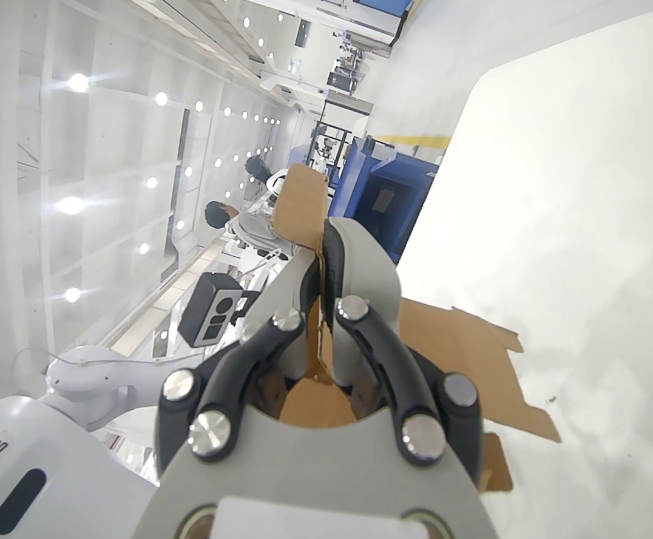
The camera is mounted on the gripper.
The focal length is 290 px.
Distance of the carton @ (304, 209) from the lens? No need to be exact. 5 inches
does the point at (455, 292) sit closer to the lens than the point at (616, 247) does no
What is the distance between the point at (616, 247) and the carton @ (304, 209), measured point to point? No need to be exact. 12 inches
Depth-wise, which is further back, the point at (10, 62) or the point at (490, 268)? the point at (10, 62)
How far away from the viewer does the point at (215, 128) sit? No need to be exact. 239 inches
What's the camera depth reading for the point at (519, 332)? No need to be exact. 14 inches
